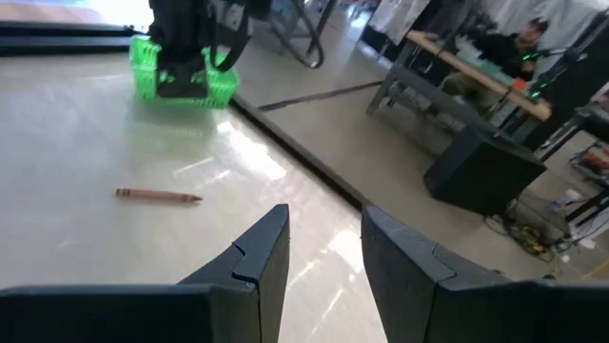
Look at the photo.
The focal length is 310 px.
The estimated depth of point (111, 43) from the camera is 53.4 cm.
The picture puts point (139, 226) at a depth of 32.0 cm.
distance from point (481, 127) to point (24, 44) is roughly 259.2 cm
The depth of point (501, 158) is 219.8 cm.
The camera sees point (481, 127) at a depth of 233.7 cm.
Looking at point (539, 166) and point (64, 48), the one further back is point (539, 166).
